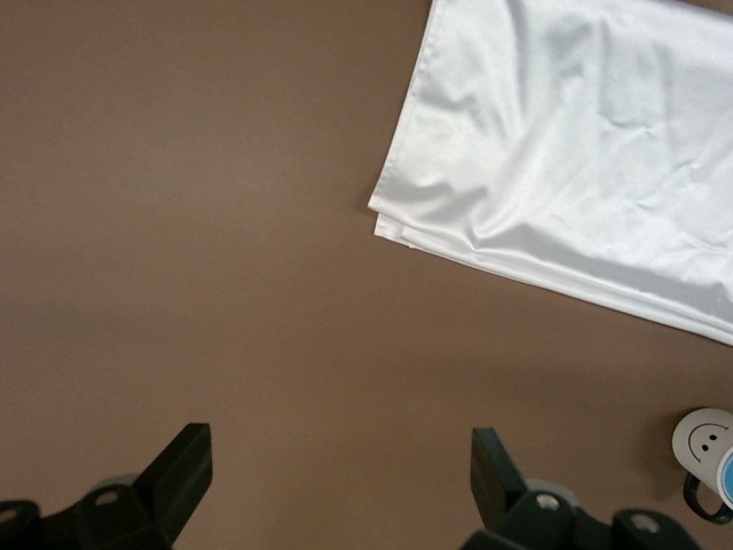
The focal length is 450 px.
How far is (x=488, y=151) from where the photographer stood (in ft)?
1.728

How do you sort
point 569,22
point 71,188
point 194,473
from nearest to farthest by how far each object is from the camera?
point 194,473 < point 569,22 < point 71,188

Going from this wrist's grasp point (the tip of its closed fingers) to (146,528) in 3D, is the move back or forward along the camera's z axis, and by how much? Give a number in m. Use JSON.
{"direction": "back", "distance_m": 0.076}

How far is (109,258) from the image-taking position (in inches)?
21.99

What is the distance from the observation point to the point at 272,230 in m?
0.548

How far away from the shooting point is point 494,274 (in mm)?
542

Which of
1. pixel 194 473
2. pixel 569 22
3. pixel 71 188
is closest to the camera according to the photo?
pixel 194 473

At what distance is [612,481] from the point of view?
565 millimetres

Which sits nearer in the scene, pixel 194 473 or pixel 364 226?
pixel 194 473

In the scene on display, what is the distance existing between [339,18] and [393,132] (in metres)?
0.147

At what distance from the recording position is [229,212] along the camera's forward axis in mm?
548

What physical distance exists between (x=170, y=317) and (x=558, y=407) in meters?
0.506

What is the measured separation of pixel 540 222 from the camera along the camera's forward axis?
53.1 centimetres

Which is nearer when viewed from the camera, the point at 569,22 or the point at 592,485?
the point at 569,22

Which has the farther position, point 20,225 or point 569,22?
point 20,225

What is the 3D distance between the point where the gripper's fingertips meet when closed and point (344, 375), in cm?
40.4

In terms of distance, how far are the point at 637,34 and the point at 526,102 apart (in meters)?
0.145

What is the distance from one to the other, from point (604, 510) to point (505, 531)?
0.602 meters

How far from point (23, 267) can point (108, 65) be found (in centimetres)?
27.6

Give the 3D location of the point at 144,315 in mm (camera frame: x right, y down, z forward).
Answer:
(-288, 46, 565)

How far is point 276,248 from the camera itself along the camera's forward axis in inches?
21.67

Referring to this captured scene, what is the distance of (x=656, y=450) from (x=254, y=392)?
51.8 centimetres

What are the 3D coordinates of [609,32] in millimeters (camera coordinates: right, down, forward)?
(277, -285, 508)

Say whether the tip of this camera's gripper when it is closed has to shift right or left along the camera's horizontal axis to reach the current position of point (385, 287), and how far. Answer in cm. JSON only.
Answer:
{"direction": "right", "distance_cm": 2.9}

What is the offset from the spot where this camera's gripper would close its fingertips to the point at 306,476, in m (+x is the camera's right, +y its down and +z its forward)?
(-0.073, 0.195, 0.415)

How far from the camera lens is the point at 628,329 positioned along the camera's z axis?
1.787 ft

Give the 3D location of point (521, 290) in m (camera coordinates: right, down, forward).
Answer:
(0.186, 0.013, 0.544)
